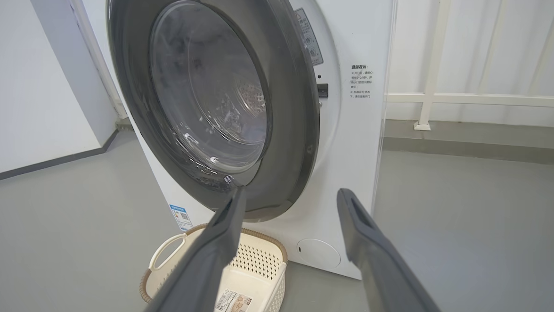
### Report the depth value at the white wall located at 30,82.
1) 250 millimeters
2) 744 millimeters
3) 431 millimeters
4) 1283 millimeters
4

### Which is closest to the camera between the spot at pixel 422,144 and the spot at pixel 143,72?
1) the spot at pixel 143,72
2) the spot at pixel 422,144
1

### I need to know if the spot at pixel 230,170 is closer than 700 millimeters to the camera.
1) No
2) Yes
2

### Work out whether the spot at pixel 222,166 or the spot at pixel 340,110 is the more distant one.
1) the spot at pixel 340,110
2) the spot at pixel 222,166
2

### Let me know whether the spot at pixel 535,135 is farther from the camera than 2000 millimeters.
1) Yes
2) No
2

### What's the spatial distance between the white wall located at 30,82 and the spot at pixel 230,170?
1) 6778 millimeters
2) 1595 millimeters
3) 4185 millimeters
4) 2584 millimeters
2

